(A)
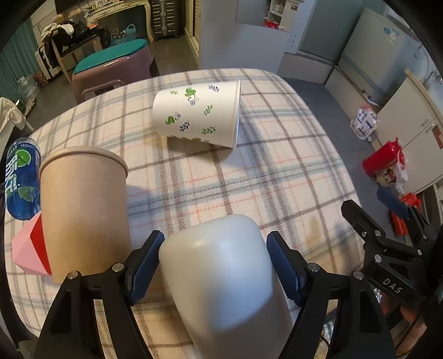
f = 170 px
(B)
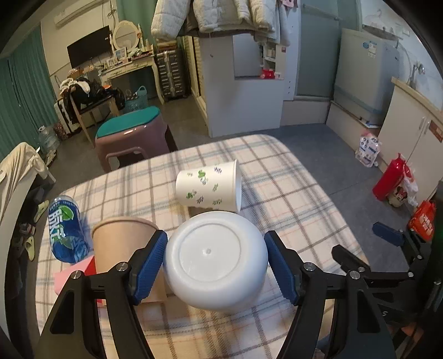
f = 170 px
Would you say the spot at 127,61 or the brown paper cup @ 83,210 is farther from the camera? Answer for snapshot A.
The spot at 127,61
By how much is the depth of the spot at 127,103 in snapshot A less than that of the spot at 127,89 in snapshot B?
1583 millimeters
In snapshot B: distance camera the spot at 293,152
1129 millimeters
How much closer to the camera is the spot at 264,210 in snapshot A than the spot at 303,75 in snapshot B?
877 millimeters
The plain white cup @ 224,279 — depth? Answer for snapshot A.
77 millimeters
